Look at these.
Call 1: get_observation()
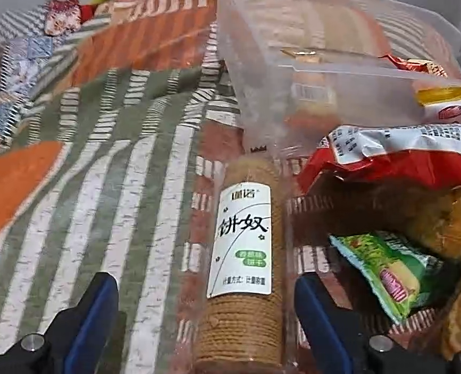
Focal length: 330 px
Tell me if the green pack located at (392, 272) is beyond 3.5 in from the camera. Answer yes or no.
yes

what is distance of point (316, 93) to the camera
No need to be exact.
7 in

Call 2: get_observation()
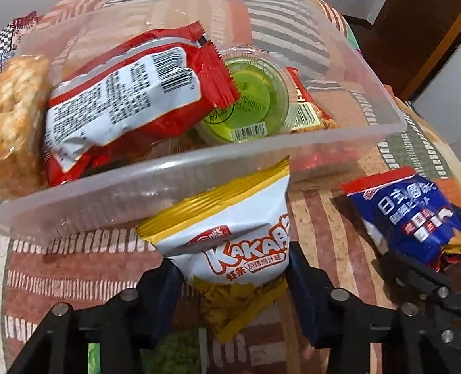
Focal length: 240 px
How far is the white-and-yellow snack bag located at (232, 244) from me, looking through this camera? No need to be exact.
4 in

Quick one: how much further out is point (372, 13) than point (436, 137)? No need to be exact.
50 in

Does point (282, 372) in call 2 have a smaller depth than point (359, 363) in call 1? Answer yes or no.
no

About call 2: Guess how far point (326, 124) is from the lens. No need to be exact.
6 in

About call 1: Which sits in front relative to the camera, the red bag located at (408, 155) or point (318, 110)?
the red bag located at (408, 155)

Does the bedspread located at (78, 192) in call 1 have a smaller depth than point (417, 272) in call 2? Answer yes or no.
no

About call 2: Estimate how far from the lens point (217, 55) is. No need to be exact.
4 in

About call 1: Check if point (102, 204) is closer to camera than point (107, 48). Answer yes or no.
yes

